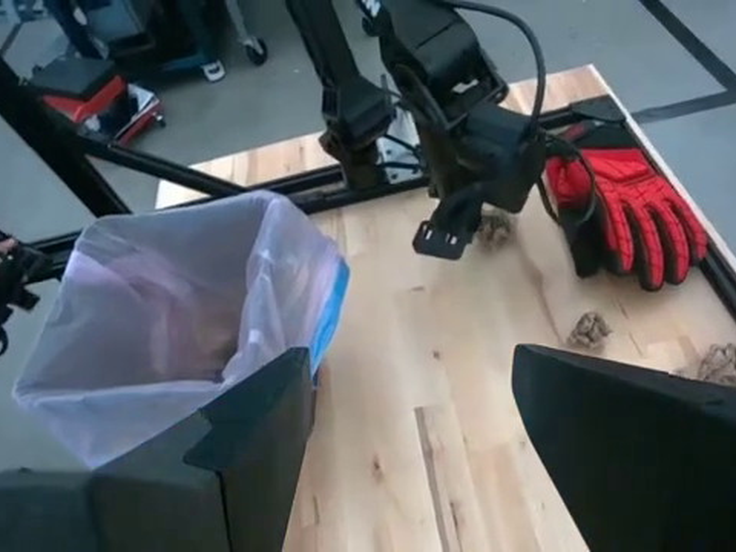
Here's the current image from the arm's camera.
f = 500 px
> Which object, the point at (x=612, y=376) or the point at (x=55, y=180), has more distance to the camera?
the point at (x=55, y=180)
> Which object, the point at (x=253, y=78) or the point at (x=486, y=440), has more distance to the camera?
the point at (x=253, y=78)
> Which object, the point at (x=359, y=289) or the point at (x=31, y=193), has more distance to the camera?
the point at (x=31, y=193)
